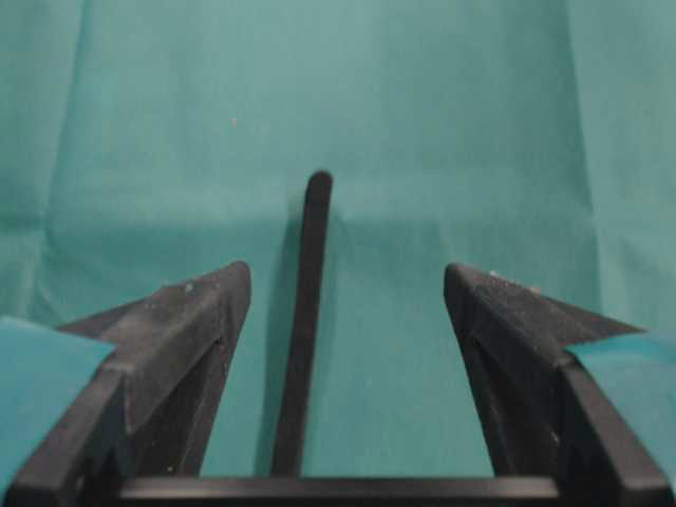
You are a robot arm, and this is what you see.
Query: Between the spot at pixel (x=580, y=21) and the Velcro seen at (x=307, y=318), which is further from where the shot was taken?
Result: The spot at pixel (x=580, y=21)
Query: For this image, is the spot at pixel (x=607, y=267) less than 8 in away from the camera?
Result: No
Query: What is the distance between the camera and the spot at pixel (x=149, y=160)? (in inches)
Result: About 13.8 in
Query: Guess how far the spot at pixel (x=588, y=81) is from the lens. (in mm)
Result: About 354 mm
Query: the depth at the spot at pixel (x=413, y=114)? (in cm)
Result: About 35.5 cm
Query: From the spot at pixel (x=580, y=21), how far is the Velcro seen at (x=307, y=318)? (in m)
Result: About 0.220 m
